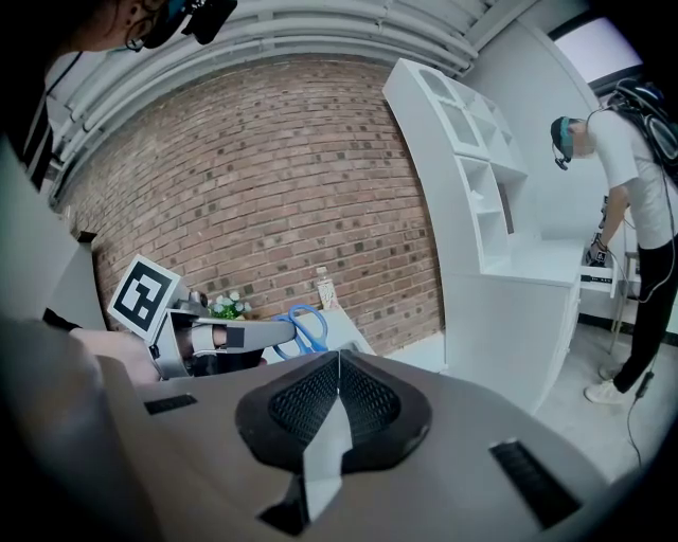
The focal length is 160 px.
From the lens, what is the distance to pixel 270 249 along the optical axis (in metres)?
0.651

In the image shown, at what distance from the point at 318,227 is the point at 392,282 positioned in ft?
1.449

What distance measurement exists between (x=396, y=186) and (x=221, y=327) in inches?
34.92

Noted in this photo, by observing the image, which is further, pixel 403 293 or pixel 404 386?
pixel 403 293

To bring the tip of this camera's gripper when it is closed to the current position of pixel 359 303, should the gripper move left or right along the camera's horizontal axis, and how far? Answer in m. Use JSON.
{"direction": "right", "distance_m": 0.099}

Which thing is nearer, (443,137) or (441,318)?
(443,137)

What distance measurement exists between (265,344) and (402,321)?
789 mm

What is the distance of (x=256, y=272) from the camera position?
0.647 meters

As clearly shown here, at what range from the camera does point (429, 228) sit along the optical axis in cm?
79.8

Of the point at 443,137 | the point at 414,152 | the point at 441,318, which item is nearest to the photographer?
the point at 443,137

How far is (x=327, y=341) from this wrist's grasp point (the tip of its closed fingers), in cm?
33.2

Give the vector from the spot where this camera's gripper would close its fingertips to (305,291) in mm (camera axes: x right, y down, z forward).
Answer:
(-145, 32, 587)

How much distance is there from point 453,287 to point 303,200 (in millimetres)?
821

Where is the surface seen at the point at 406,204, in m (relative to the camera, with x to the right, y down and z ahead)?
(0.342, -0.351, 0.761)

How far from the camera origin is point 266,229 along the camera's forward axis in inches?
25.24

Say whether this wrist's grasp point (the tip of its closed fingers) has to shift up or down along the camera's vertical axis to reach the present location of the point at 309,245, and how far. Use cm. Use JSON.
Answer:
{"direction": "up", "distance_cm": 17.2}

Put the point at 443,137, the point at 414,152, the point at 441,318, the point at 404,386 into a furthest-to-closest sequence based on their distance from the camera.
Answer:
1. the point at 441,318
2. the point at 414,152
3. the point at 443,137
4. the point at 404,386

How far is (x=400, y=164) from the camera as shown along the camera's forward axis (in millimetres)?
742

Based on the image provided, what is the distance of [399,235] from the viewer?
2.505ft

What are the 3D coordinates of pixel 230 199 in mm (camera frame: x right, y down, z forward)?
(-489, -325, 597)

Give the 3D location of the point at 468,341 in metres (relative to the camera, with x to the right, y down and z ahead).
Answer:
(0.645, 0.347, 0.641)

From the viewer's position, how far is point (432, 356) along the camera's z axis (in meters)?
0.834

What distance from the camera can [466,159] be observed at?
1.584ft

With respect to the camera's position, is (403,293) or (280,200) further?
(403,293)

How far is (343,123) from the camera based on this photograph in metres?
0.666

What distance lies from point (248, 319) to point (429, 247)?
97.7 cm

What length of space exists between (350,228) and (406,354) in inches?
29.18
